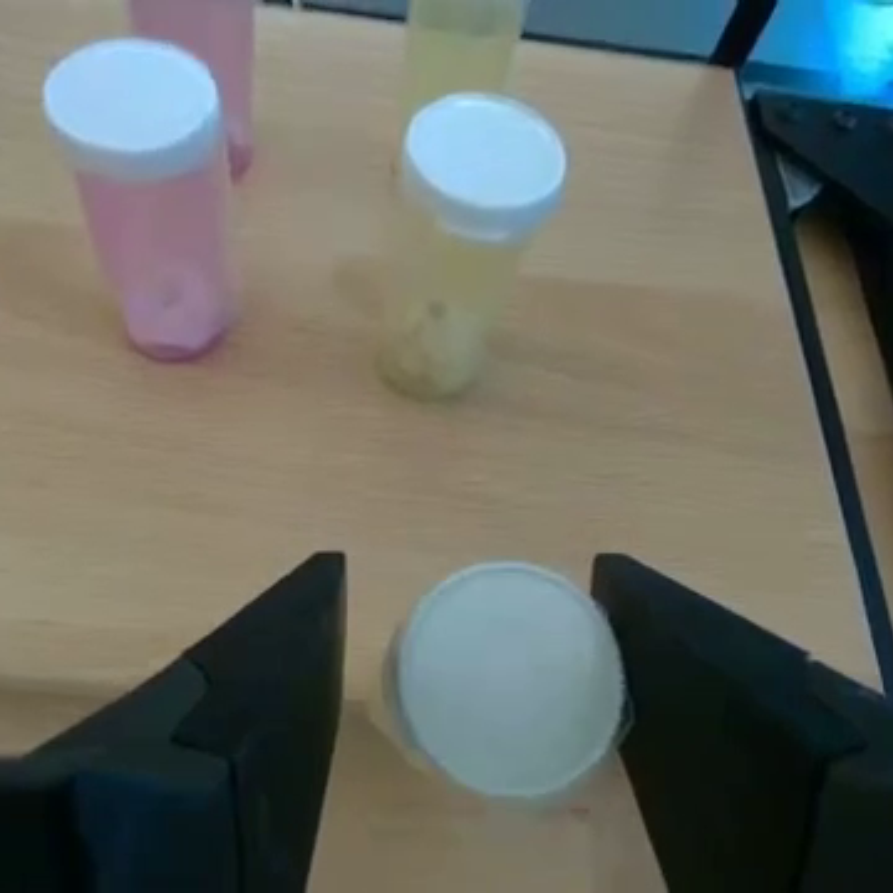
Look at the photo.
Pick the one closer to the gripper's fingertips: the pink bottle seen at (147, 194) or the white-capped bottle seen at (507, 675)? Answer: the white-capped bottle
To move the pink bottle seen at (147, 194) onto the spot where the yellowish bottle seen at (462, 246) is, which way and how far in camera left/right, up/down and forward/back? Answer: right 51 millimetres, down 8 millimetres, forward 1 millimetre
